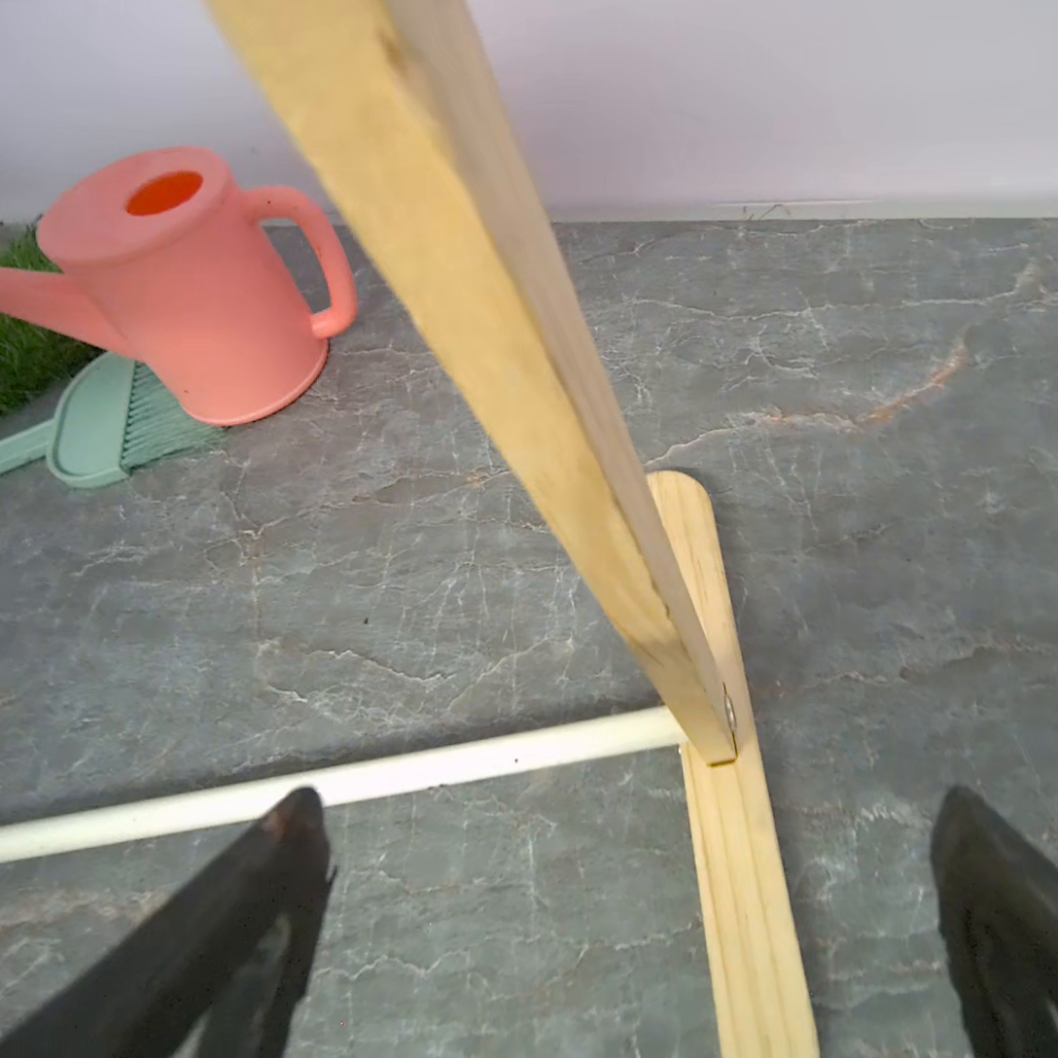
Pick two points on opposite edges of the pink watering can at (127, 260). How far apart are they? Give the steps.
True span ≈ 11.0 cm
Opposite edges: (97, 346), (168, 149)
Apparent span = √((168 - 97)² + (346 - 149)²) = 209 px
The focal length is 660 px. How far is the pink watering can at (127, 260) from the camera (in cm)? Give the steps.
Depth = focal length × true span / apparent span = 660 × 11.0 / 209 = 34.7 cm
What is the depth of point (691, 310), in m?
0.39
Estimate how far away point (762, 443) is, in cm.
32.9
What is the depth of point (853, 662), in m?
0.26
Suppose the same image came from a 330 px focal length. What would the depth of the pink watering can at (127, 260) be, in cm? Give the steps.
Depth = focal length × true span / apparent span = 330 × 11.0 / 209 = 17.4 cm
